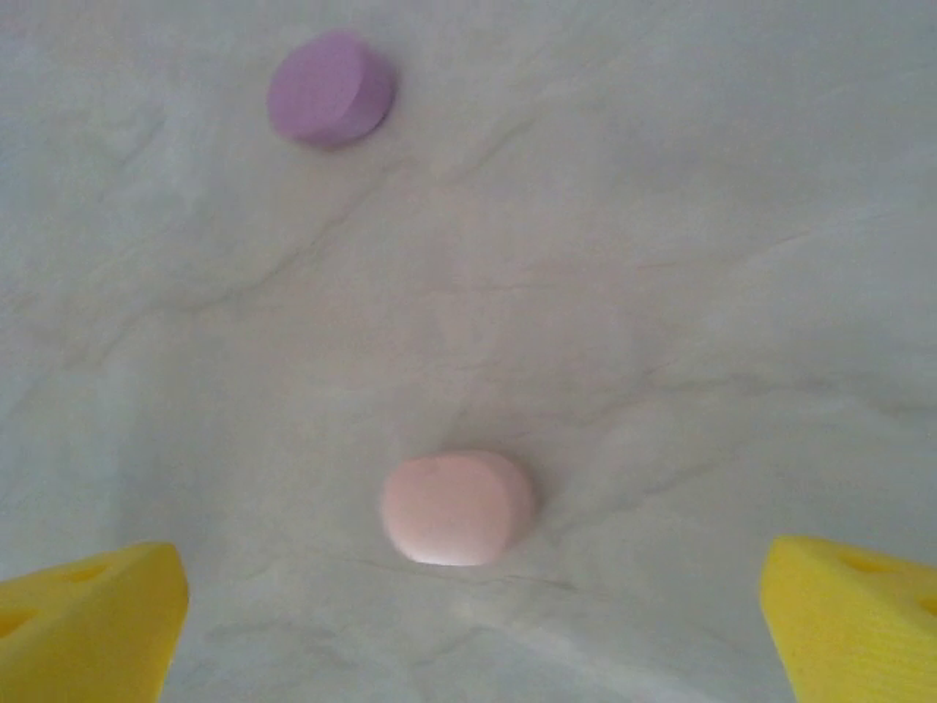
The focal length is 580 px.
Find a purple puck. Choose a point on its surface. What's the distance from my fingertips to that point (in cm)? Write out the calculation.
Where the fingertips would meet: at (470, 570), depth ≈ 9.3 cm
Purple puck: at (330, 94), depth ≈ 24.3 cm
Forward = object depth - fingertip depth = 24.3 - 9.3 = 15.0 cm
Right of the fingertips ≈ -5.7 cm
Down from the fingertips ≈ -14.5 cm
Total distance = √(forward² + right² + down²) = √(15.0² + (-5.7)² + (-14.5)²) = 21.6 cm
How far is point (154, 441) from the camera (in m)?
0.360
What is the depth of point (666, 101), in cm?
19.2
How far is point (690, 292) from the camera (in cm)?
18.8
